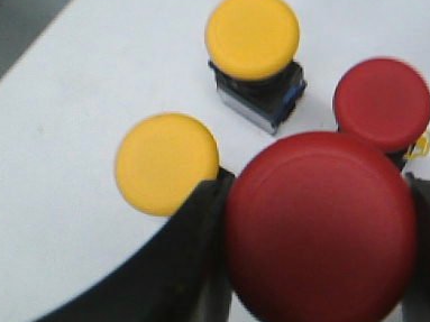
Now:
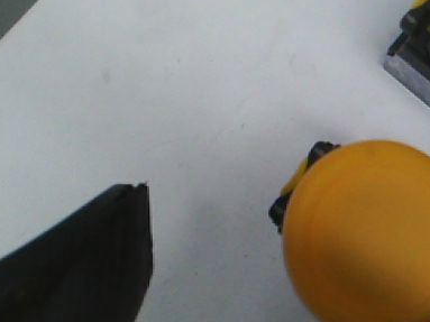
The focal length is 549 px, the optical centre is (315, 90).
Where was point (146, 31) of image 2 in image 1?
[66, 97]
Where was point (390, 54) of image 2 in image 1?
[217, 90]
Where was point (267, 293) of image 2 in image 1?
hidden
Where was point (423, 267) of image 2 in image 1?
[187, 174]
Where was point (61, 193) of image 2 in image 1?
[7, 205]
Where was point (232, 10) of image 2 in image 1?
[124, 78]
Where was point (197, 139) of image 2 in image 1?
[99, 162]
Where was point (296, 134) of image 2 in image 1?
hidden
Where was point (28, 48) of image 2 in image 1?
out of view
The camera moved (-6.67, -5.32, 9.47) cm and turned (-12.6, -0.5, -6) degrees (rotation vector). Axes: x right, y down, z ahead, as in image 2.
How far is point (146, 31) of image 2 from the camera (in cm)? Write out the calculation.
Same point in image 1: (66, 97)
Lens distortion: small
Corrected for the turn = (66, 97) rotated by (12.6, 0.5, 6) degrees = (72, -52)
Shift in y = -52 − 31 = -83 px
Pixels from centre = -52 − 90 = -142 px
Depth = (focal length × move down − pixels from centre × move ahead) / shift = (549 × (-5.32) − (-142) × 9.47) / (-83) = (-2920.68 − (-1344.74)) / (-83) = -1575.94 / (-83) = 19.0 cm
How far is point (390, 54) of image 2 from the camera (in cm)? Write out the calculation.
Same point in image 1: (217, 90)
Lens distortion: small
Corrected for the turn = (217, 90) rotated by (12.6, 0.5, 6) degrees = (226, -43)
Shift in x = 226 − 390 = -164 px
Pixels from centre = 226 − 315 = -89 px
Depth = (focal length × move right − pixels from centre × move ahead) / shift = (549 × (-6.67) − (-89) × 9.47) / (-164) = (-3661.83 − (-842.83)) / (-164) = -2819 / (-164) = 17.2 cm
